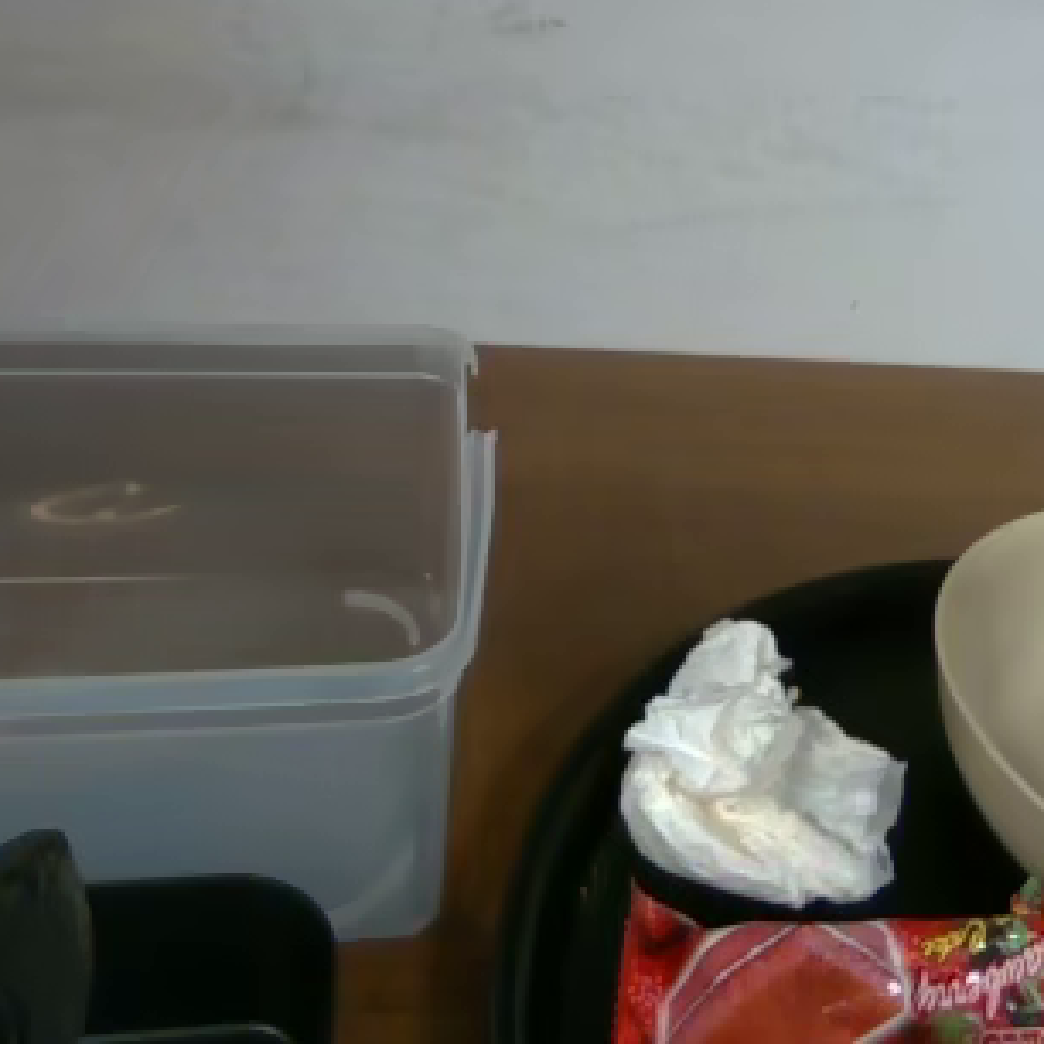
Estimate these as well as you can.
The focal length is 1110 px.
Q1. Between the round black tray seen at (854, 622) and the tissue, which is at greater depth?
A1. The round black tray.

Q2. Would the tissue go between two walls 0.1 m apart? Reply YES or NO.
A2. YES.

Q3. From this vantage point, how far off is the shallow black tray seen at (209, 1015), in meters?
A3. 0.257 m.

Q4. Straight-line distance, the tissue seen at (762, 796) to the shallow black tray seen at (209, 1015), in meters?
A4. 0.145 m.

